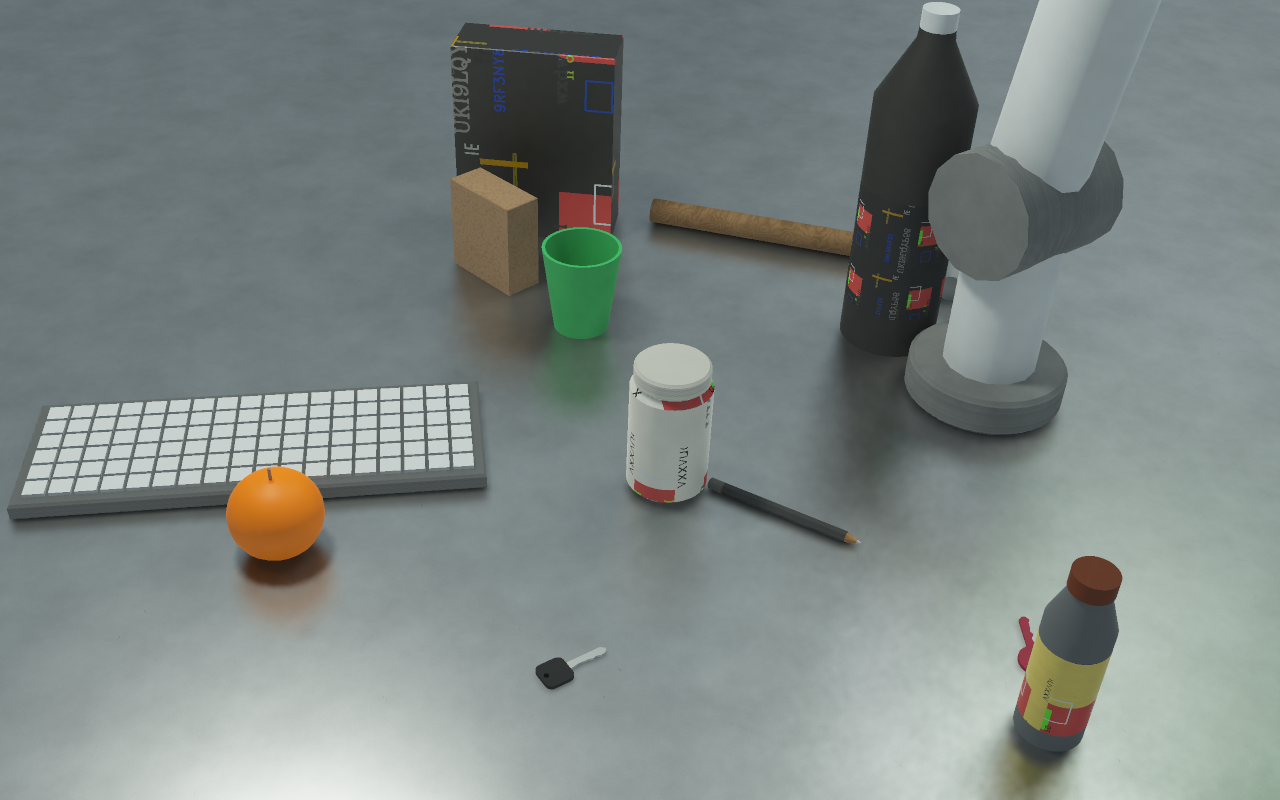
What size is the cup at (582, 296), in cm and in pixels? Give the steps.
True span ≈ 10.3 cm
Edges: (582, 227), (582, 338)
Span in the image = 338 - 227 = 111 px
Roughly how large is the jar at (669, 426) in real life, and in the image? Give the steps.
True span ≈ 12.4 cm
Edges: (667, 502), (673, 343)
Span in the image = √((673 - 667)² + (502 - 343)²) = 159 px
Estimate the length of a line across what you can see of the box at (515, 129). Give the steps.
True span ≈ 16.5 cm
Edges: (454, 128), (620, 133)
Span in the image = √((620 - 454)² + (133 - 128)²) = 166 px
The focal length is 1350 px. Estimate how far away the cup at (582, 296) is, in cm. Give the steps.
Distance = focal length × true span / span in the image = 1350 × 10.3 / 111 = 125.3 cm
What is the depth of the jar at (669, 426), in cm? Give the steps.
Distance = focal length × true span / span in the image = 1350 × 12.4 / 159 = 105.3 cm
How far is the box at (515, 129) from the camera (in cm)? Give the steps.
Distance = focal length × true span / span in the image = 1350 × 16.5 / 166 = 134.2 cm
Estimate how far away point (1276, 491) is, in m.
1.102
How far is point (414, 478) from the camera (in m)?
1.055
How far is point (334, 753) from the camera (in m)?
0.856
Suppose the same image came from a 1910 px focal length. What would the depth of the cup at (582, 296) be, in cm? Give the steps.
Distance = focal length × true span / span in the image = 1910 × 10.3 / 111 = 177.2 cm
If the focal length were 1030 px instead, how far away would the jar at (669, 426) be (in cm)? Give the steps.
Distance = focal length × true span / span in the image = 1030 × 12.4 / 159 = 80.3 cm
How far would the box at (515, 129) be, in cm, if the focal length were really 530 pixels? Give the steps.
Distance = focal length × true span / span in the image = 530 × 16.5 / 166 = 52.7 cm
